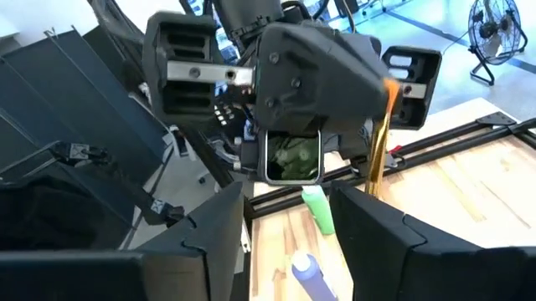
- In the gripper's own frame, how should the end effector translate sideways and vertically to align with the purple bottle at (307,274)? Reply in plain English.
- In the gripper frame, pointing the fingers straight at the purple bottle at (307,274) calls for a shift of 6.1 centimeters to the right and 31.7 centimeters down.
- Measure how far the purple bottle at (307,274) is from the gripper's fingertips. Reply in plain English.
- Measured at the fingertips, my distance to the purple bottle at (307,274) is 42.0 centimeters.
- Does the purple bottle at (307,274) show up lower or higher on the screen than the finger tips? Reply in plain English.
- The purple bottle at (307,274) is lower in the photo.
